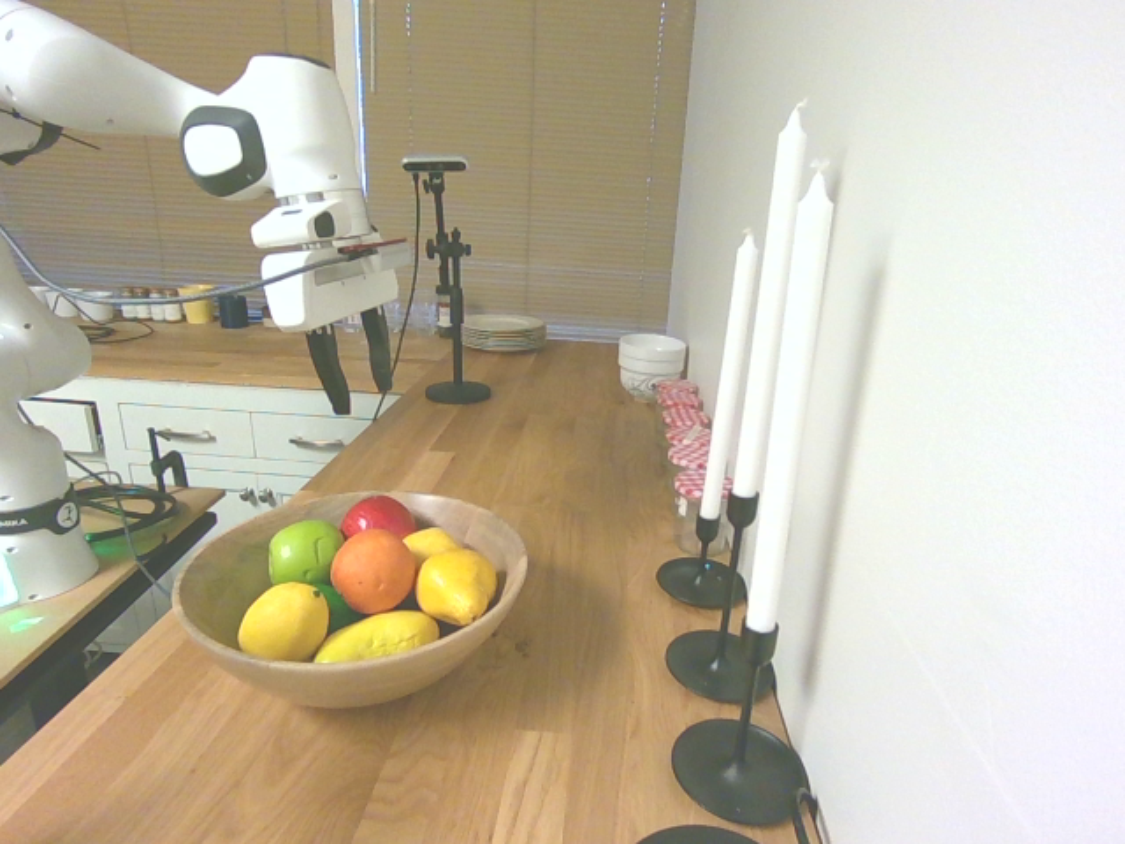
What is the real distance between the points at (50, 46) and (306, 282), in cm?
38.6
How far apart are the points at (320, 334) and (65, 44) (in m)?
0.41
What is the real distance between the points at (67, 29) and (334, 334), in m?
0.43
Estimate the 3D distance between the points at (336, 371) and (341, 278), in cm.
10.0
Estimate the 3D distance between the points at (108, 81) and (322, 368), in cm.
39.6
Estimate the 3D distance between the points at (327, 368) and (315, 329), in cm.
4.5
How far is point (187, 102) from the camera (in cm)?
81.1
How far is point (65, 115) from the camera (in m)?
0.76
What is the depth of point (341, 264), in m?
0.74
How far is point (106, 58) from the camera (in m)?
0.75
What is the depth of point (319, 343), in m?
0.73
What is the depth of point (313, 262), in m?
0.70
